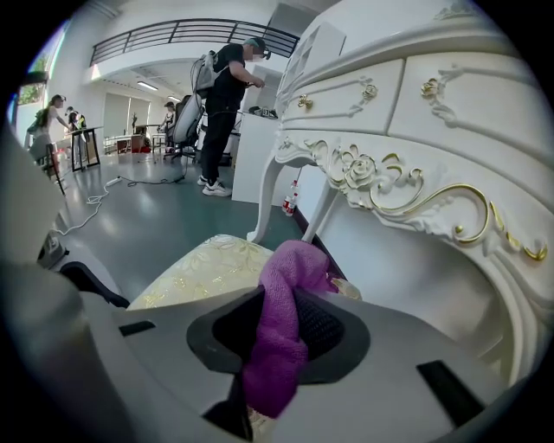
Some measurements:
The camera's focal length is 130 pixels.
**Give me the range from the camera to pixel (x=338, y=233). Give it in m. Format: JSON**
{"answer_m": 0.702}

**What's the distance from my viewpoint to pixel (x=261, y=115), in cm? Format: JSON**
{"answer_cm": 92.1}

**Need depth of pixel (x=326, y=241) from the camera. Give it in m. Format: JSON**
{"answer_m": 0.789}

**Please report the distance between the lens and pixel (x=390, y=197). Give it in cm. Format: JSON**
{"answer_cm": 9.7}

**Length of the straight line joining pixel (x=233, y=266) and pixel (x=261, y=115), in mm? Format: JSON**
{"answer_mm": 1236}

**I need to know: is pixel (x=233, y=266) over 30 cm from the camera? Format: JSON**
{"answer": false}

